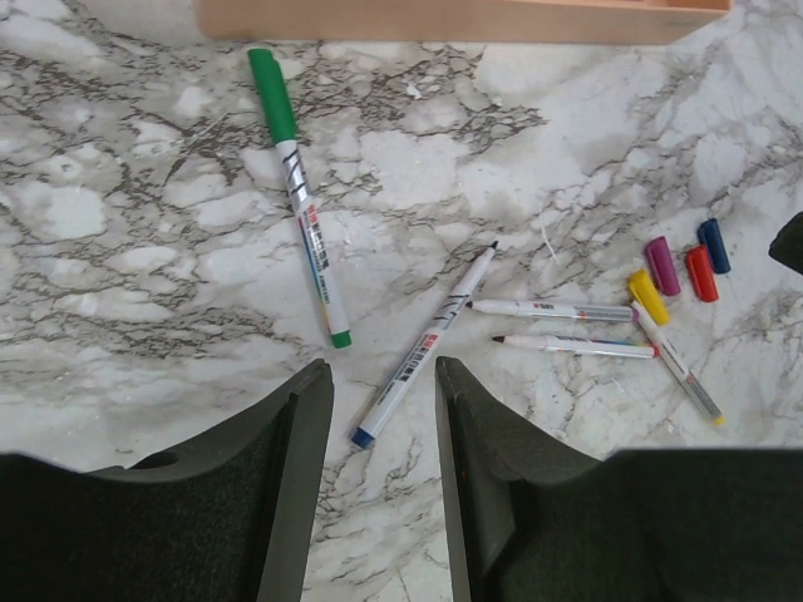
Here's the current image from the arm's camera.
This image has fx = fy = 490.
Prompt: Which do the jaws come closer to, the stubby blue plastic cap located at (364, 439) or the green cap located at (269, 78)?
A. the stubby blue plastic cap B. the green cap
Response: A.

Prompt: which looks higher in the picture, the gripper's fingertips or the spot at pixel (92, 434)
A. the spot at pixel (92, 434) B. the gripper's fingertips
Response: B.

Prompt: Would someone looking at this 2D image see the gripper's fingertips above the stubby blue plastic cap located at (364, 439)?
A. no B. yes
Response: B.

